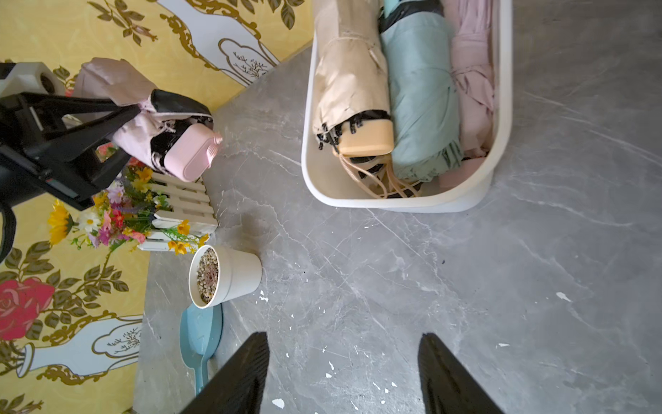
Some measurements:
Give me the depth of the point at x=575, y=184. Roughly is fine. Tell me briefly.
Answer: 22 cm.
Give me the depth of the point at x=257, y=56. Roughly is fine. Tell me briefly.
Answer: 51 cm.
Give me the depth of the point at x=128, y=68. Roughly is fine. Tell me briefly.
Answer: 27 cm.
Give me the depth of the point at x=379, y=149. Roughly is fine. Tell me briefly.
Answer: 21 cm.
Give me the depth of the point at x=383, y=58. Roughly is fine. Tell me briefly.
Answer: 21 cm.
